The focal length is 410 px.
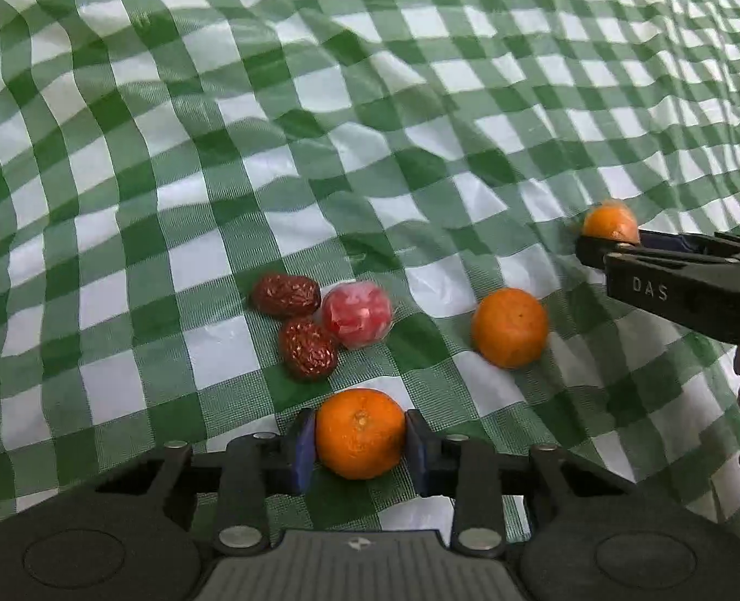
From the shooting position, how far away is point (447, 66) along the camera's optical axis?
0.273 m

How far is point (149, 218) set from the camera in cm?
22.0

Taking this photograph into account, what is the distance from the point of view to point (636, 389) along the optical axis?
182mm

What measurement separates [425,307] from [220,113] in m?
0.179

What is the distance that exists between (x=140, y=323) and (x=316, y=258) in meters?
0.100

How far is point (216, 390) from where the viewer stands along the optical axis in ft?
0.571

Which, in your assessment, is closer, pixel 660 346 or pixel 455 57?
pixel 660 346

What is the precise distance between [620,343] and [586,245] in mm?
60

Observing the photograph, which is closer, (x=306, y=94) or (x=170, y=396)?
(x=170, y=396)

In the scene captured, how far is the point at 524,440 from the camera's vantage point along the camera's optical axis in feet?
0.538

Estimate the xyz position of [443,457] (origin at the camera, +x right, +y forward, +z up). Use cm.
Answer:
(2.0, 10.3, -4.2)

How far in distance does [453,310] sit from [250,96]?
0.189 meters

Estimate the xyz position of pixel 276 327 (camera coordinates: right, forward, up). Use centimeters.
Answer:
(-4.5, 19.3, -1.3)

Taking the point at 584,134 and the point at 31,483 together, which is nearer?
the point at 31,483

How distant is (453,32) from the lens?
0.281m

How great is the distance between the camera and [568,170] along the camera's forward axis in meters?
0.264

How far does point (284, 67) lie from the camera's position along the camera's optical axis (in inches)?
9.40
